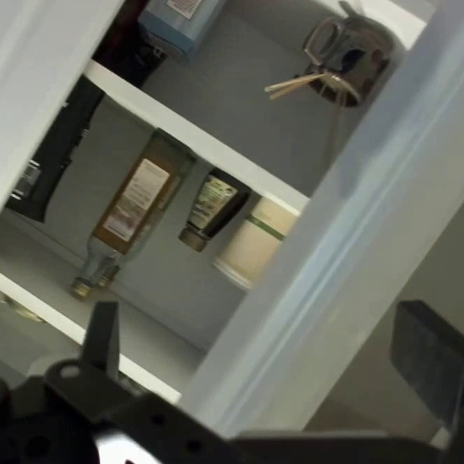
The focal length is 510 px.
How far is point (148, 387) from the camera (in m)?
0.712
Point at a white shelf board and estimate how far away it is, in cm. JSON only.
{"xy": [121, 91], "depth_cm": 68.4}
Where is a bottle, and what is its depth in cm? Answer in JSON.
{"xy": [223, 194], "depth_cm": 75.2}
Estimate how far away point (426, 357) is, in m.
0.139
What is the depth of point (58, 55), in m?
0.496
